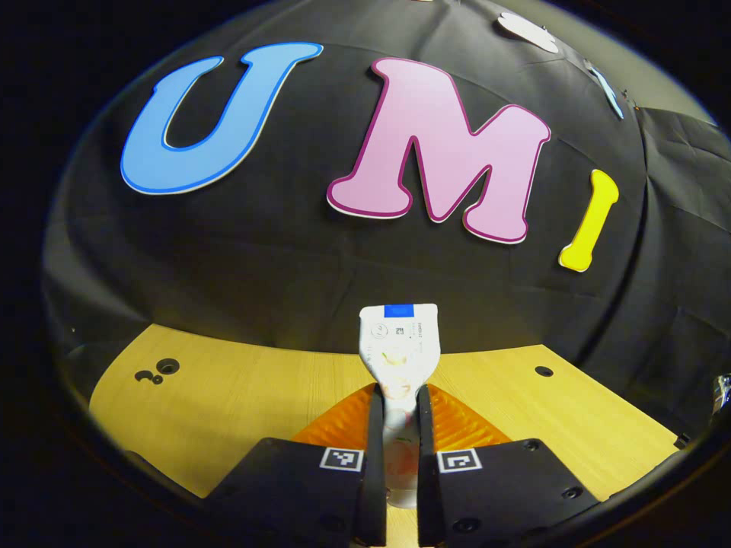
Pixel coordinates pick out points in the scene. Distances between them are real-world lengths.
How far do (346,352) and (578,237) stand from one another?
61.4cm

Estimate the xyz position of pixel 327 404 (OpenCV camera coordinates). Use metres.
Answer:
(-0.070, 0.239, 0.343)

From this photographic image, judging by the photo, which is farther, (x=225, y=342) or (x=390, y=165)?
(x=225, y=342)

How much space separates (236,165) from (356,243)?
8.74 inches

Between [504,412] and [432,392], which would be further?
[504,412]

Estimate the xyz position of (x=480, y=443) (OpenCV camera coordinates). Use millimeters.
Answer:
(42, 77, 66)

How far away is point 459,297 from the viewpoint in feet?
1.427

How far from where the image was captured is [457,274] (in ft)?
1.341

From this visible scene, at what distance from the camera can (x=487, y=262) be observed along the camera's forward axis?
0.406 metres

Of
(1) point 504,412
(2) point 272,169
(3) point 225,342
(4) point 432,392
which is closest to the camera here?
(4) point 432,392

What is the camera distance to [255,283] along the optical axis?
0.372 meters

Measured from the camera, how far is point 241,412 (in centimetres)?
28.2

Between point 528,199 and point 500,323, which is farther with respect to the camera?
point 500,323

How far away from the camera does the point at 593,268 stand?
1.503ft

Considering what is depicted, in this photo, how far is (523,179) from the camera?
1.103 ft

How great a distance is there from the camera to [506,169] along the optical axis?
1.070ft

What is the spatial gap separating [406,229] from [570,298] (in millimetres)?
542

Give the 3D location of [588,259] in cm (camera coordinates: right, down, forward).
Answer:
(57.9, -4.8, 44.2)

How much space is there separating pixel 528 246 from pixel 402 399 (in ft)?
1.445

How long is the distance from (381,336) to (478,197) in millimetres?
325

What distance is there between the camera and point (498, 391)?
0.390m

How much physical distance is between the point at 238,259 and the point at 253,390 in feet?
0.798

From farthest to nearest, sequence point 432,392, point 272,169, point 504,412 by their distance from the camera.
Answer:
point 504,412 > point 272,169 > point 432,392
